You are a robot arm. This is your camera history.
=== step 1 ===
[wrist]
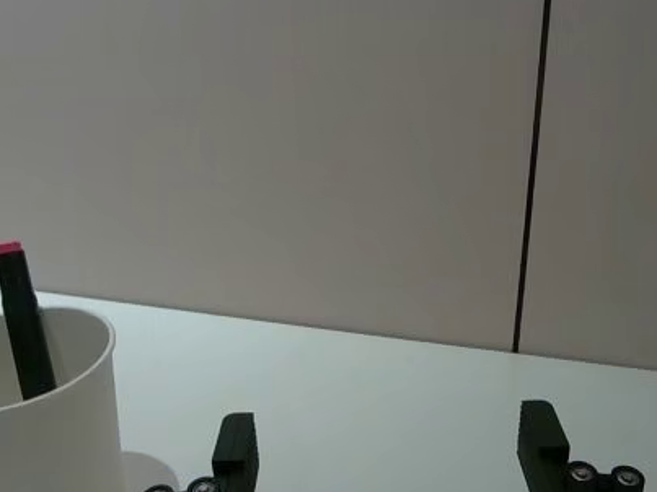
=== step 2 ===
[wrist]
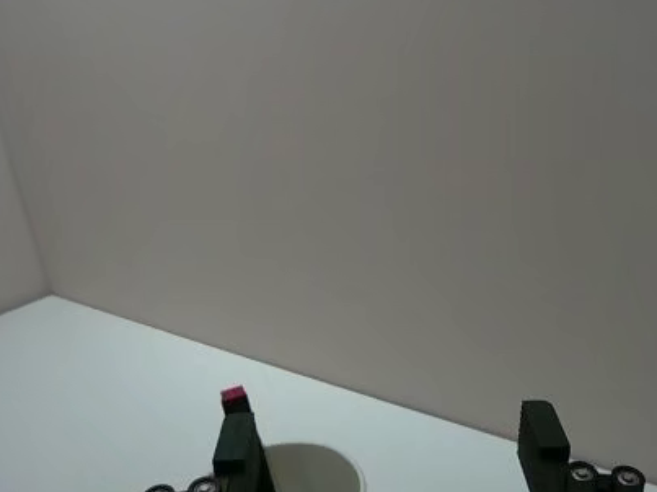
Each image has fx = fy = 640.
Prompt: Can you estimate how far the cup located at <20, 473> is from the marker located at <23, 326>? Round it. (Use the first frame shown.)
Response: Best guess: 0.08 meters.

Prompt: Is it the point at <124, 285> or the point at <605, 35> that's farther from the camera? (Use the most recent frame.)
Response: That's the point at <124, 285>.

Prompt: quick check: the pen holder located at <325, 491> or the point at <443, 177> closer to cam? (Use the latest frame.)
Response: The pen holder located at <325, 491> is closer to the camera.

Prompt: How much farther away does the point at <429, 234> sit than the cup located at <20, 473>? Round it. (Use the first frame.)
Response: Looks like 0.19 meters.

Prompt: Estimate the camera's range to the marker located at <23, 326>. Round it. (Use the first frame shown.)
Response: 0.34 meters or so.

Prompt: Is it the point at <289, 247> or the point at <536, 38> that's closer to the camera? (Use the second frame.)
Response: That would be the point at <536, 38>.

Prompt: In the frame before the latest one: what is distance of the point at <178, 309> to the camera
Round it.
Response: Depth: 0.59 meters.

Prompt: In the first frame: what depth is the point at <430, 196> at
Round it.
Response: Depth: 0.48 meters.

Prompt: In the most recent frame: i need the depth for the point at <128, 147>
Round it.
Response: Estimated at 0.71 meters.

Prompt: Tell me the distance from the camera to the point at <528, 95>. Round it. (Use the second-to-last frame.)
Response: Its depth is about 0.42 meters.

